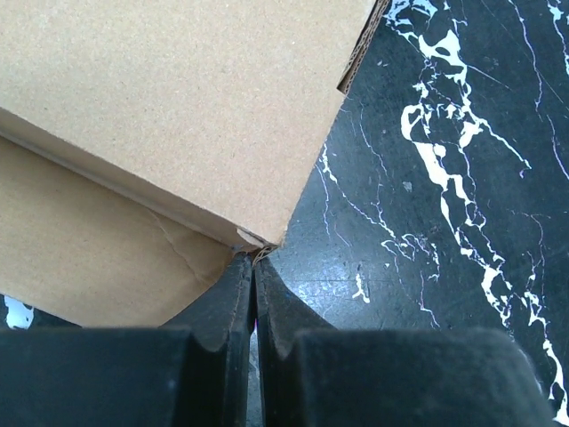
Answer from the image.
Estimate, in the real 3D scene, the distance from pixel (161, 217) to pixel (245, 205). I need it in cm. approx 6.4 centimeters
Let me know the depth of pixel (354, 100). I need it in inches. It's roughly 8.3 inches from the lens.
